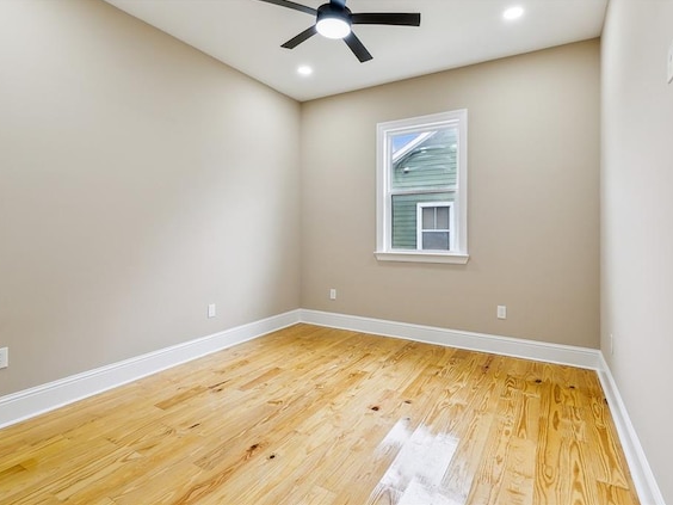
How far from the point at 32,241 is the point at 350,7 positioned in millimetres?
2722

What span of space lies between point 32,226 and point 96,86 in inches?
42.8

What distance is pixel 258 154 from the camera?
4.03 meters

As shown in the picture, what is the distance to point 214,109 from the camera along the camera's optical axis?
3.51 m

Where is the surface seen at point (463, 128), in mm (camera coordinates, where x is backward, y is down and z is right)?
(-3556, -1243, 1277)

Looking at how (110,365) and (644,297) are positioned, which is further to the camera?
(110,365)

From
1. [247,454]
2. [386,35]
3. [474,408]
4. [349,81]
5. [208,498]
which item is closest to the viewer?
[208,498]

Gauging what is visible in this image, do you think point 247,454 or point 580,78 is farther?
point 580,78

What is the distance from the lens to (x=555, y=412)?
227cm

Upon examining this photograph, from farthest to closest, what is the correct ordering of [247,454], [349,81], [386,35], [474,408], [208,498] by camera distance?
1. [349,81]
2. [386,35]
3. [474,408]
4. [247,454]
5. [208,498]

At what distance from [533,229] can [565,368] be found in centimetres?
124

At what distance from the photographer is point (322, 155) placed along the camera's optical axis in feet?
14.7

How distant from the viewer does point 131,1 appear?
265 cm

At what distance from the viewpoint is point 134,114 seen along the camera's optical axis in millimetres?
2864

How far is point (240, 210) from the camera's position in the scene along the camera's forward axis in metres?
3.84

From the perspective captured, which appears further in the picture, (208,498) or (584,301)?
(584,301)

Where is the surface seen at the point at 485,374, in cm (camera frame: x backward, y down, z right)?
(-294, 101, 123)

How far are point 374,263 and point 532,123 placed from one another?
2099 millimetres

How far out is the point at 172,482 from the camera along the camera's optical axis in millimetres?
1700

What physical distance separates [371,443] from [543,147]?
2893mm

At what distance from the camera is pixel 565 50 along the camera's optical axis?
3.10m

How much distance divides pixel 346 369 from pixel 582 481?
5.91 feet

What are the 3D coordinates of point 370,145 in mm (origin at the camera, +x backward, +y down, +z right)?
(-4126, -1240, 397)
